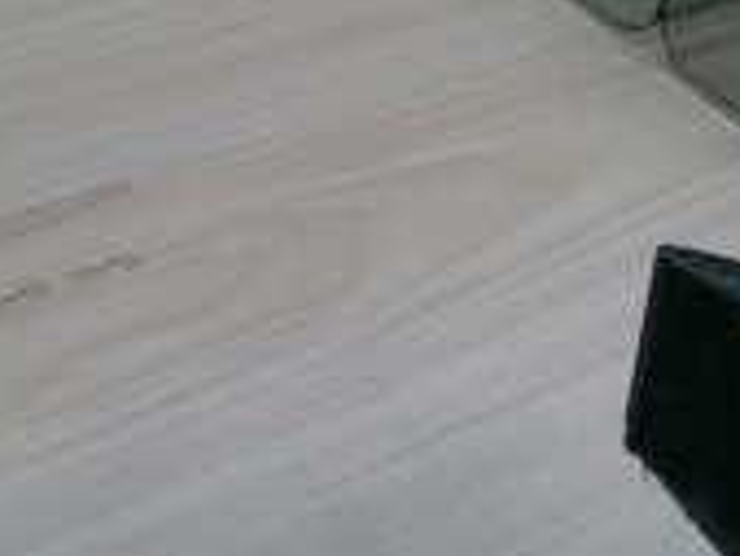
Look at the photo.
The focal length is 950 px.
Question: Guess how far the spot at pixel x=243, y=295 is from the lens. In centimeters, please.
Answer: 22.4 cm

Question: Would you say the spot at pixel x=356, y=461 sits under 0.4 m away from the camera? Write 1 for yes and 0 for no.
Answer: 1

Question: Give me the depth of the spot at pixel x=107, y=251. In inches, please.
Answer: 9.0 in

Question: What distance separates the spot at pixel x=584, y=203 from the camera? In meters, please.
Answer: 0.255 m

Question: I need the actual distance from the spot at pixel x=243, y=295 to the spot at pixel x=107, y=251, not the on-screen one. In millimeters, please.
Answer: 37 mm

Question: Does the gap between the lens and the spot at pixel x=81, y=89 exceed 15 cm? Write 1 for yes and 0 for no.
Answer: 1

